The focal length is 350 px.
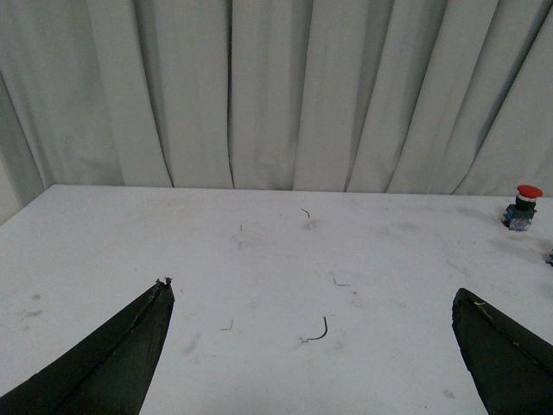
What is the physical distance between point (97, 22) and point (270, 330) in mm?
510

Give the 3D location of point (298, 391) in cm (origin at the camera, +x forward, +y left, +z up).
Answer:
(34.2, -2.1, -17.8)

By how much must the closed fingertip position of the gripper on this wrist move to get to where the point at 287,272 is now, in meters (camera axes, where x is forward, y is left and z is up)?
(0.393, -0.006, -0.065)

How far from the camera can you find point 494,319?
0.084 m

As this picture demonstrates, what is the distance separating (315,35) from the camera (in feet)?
1.718

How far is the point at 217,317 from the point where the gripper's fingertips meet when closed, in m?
0.344

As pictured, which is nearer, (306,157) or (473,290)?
(473,290)

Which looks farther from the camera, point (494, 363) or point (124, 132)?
point (124, 132)

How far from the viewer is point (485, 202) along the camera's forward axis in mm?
693

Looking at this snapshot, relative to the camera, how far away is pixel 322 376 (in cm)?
35.7

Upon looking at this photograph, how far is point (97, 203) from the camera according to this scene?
638 millimetres

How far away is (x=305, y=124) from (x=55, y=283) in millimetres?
453

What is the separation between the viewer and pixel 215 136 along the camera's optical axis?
0.624 m

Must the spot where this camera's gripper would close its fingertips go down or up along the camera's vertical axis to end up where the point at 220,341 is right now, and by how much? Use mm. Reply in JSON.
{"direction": "down", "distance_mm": 124}

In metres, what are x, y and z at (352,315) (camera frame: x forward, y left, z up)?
(0.429, -0.094, -0.128)

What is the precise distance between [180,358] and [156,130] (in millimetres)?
410

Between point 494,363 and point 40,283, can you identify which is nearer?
point 494,363

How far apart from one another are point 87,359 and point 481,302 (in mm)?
95

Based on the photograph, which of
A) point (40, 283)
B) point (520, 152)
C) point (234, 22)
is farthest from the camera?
point (520, 152)

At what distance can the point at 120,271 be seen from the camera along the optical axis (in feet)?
1.589

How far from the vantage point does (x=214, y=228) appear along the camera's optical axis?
58.2cm

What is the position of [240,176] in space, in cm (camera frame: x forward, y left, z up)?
(68.2, 7.2, 7.0)

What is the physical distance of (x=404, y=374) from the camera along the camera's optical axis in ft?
1.185

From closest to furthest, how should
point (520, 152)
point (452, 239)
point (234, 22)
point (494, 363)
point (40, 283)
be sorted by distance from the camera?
point (494, 363) → point (40, 283) → point (234, 22) → point (452, 239) → point (520, 152)

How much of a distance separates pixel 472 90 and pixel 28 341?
731 millimetres

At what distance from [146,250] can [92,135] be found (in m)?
0.271

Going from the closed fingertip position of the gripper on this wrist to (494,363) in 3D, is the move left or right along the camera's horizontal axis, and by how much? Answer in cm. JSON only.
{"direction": "right", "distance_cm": 4.4}
